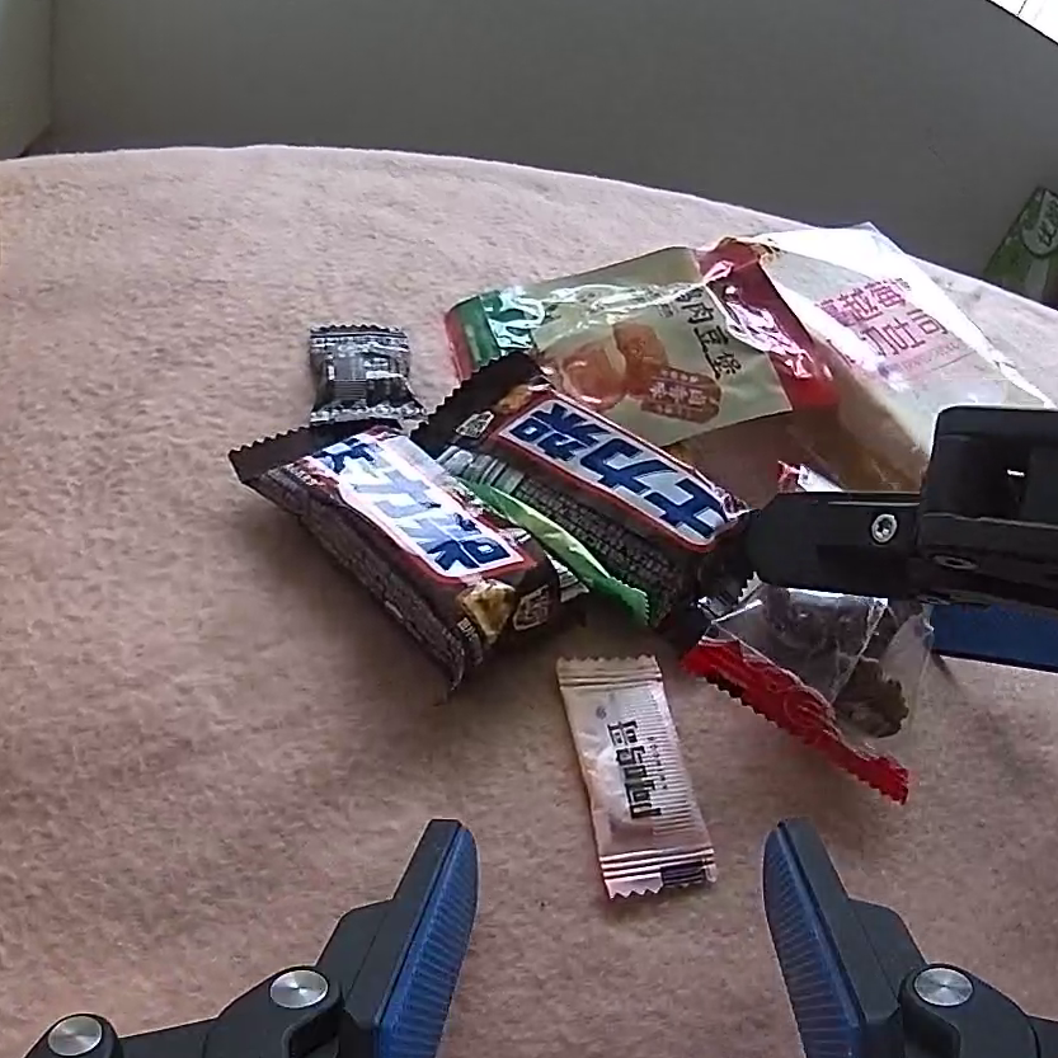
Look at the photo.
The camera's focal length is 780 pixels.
> I'd like to know the width of the small pink sachet. (in cm)
2.0
> If I'm looking through this camera, how far away is the small black candy? (in cm)
17.9
